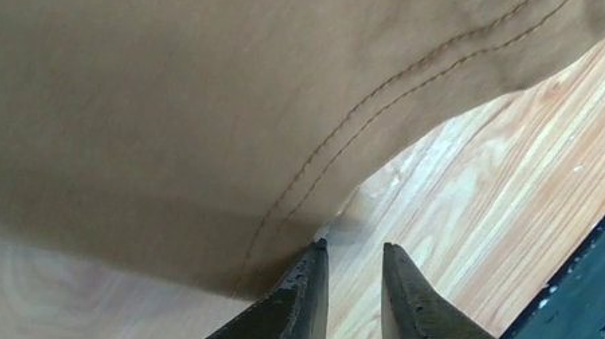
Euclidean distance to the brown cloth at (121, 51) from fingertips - 79 mm
